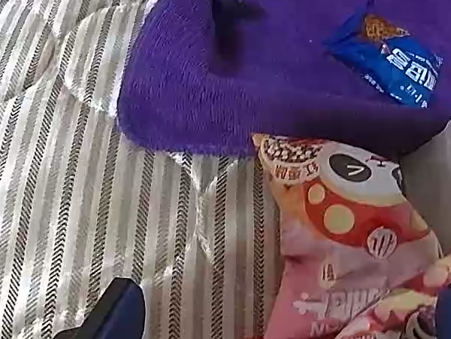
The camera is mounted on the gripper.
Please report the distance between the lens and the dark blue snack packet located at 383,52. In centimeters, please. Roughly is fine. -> 23 centimeters
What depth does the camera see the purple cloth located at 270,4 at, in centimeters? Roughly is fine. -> 24 centimeters
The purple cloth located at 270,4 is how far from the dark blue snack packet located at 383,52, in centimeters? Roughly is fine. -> 7 centimeters
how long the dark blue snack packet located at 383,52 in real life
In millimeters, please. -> 60 millimeters
